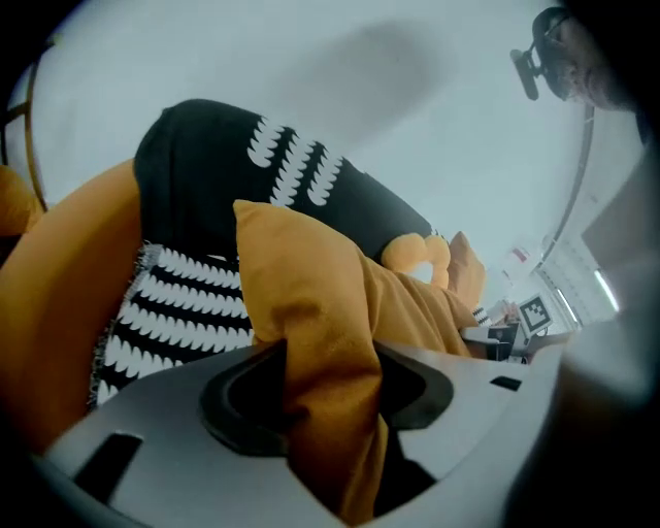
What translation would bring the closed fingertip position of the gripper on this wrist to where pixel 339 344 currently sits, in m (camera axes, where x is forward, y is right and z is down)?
(-0.024, 0.000, -0.006)

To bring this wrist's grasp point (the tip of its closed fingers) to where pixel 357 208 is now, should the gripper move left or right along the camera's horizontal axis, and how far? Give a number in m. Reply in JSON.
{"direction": "right", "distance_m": 0.064}

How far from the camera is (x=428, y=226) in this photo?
1.609 ft

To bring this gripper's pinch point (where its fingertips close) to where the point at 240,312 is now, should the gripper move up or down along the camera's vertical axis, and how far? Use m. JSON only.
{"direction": "down", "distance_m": 0.036}

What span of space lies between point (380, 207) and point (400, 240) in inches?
4.27

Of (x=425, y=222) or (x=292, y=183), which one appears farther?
(x=425, y=222)

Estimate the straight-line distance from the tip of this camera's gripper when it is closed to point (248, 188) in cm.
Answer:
28.6

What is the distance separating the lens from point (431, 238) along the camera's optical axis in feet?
1.374

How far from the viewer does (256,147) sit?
0.730 ft

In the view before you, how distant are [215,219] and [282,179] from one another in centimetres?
15.0

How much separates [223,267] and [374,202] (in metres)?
0.383

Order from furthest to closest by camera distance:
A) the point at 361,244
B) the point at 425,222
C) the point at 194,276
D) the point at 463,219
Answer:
1. the point at 463,219
2. the point at 425,222
3. the point at 361,244
4. the point at 194,276

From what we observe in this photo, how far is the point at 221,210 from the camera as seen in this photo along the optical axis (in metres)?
0.253

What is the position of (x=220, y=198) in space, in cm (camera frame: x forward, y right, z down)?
(24.1, -19.6, -12.2)

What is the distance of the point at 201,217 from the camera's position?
24.2 cm

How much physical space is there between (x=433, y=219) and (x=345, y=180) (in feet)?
1.378

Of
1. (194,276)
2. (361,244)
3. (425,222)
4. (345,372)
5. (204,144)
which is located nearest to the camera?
(345,372)

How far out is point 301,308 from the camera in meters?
0.094

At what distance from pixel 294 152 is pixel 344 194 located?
0.137m

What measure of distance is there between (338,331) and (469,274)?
0.709 meters

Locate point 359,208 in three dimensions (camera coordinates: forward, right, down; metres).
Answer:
(0.355, 0.077, -0.134)

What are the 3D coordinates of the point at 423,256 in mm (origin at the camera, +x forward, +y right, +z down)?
(412, 282, -25)

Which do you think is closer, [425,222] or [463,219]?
[425,222]

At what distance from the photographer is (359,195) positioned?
340 millimetres

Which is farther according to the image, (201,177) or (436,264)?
(436,264)

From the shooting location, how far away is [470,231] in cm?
62.0

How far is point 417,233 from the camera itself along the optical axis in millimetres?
467
